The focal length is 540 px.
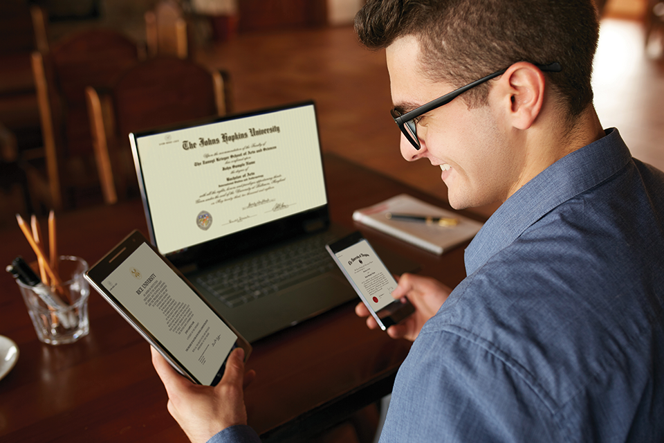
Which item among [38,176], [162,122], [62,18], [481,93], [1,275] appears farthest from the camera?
[62,18]

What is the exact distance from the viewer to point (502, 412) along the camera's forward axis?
48cm

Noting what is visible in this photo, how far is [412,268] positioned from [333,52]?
247 inches

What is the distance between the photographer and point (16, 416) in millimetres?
736

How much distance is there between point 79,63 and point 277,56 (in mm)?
4677

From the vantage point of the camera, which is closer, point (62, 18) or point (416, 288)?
point (416, 288)

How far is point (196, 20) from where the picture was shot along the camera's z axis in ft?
23.3

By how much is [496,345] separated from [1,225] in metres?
2.41

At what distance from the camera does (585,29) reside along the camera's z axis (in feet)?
2.19

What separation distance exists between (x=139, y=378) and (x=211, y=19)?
7541 mm

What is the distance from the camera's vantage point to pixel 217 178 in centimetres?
108

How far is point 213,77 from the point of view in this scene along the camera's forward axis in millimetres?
1846

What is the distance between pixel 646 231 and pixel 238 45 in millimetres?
7627

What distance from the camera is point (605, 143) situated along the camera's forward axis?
26.4 inches

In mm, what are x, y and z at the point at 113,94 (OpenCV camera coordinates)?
(-686, -399, 1698)

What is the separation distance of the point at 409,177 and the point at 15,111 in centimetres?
234

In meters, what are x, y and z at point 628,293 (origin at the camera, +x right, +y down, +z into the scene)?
(0.30, 0.07, 0.55)

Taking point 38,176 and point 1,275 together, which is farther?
point 38,176

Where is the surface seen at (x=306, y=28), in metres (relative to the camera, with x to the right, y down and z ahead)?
(-0.43, -3.18, 8.88)

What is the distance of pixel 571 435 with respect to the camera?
1.59ft

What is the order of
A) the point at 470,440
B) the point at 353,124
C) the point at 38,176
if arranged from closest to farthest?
the point at 470,440, the point at 38,176, the point at 353,124

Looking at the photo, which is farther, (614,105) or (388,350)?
(614,105)

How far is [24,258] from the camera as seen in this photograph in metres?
1.12
